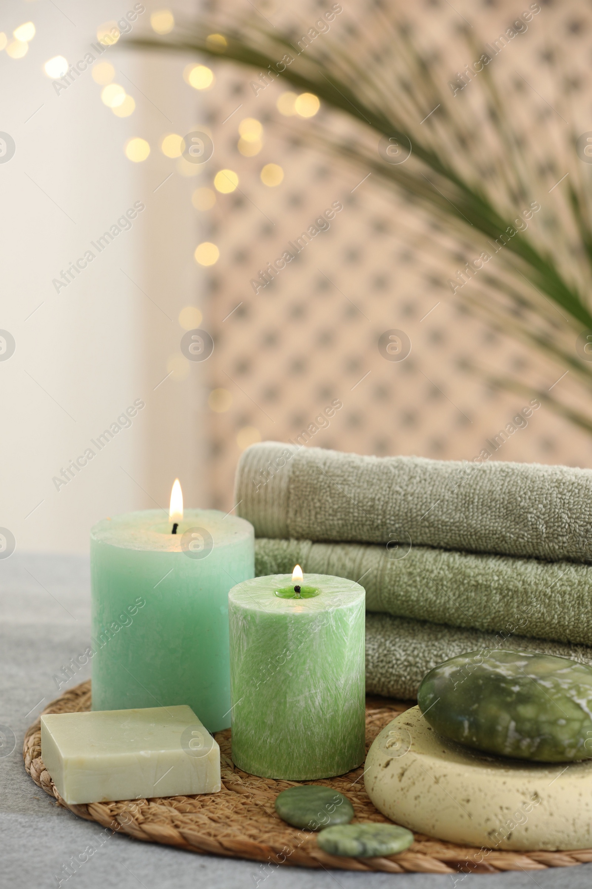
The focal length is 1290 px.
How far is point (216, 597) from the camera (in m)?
0.594
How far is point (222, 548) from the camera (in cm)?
59.6
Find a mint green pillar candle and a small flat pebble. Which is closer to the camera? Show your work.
Mint green pillar candle: at (165, 609), depth ≈ 58.5 cm
Small flat pebble: at (365, 840), depth ≈ 47.8 cm
Depths: 47.8 < 58.5
Answer: small flat pebble
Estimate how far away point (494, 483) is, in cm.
62.5
